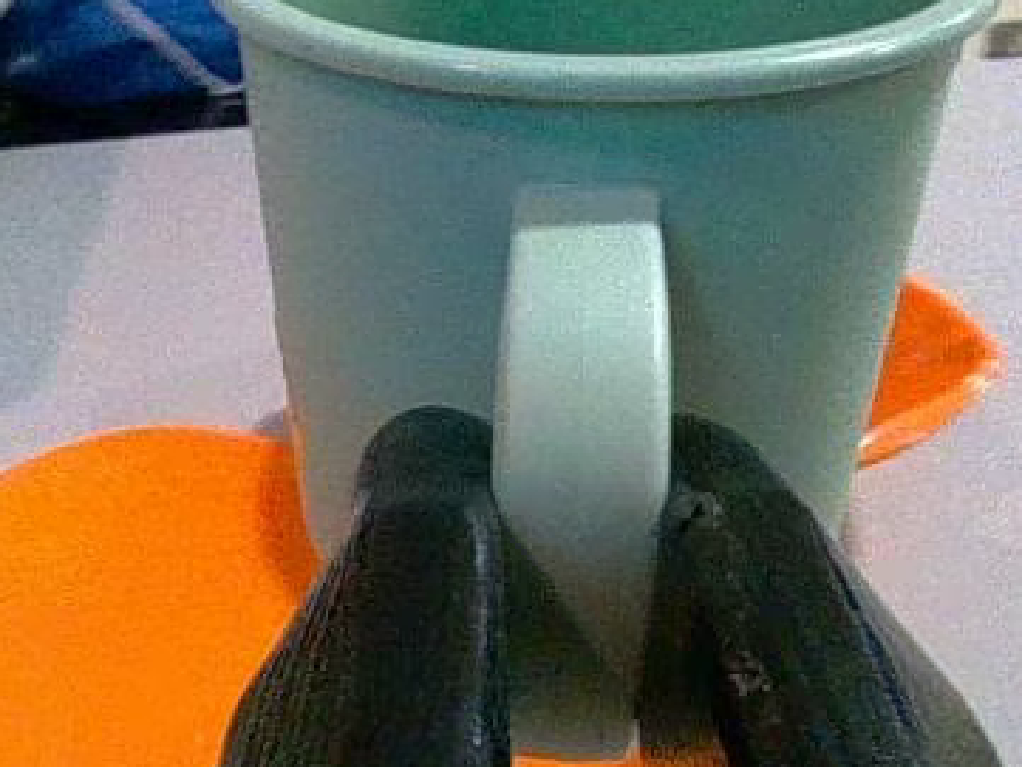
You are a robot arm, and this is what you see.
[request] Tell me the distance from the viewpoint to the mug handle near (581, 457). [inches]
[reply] 3.1 inches.
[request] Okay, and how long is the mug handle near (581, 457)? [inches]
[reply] 1.8 inches.
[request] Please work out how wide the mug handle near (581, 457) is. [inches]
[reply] 0.5 inches.
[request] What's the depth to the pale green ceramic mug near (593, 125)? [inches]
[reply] 3.6 inches.
